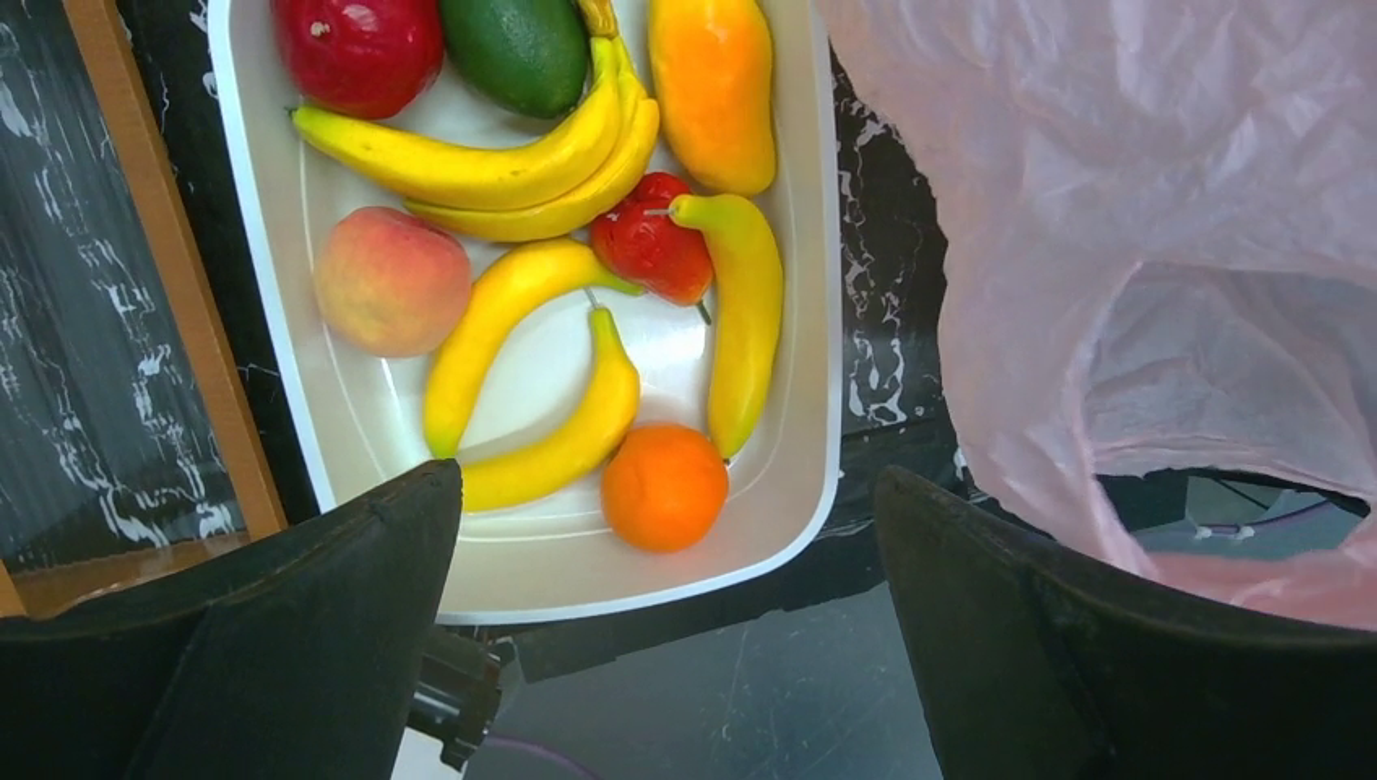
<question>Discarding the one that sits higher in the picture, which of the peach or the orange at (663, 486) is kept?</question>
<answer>The orange</answer>
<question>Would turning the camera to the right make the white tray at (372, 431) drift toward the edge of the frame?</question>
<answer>Yes</answer>
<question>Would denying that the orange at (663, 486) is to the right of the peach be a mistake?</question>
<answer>Yes</answer>
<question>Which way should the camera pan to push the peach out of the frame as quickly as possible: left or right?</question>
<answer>Right</answer>
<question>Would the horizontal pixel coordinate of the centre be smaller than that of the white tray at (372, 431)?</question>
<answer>No</answer>
